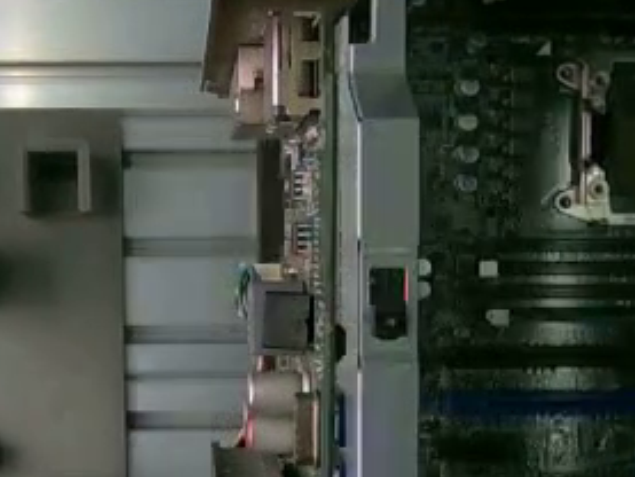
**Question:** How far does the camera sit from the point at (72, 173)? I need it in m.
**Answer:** about 0.377 meters

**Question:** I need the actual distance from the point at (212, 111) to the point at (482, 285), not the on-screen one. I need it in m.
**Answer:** about 0.142 meters

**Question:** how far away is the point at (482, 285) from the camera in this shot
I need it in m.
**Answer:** about 0.403 meters

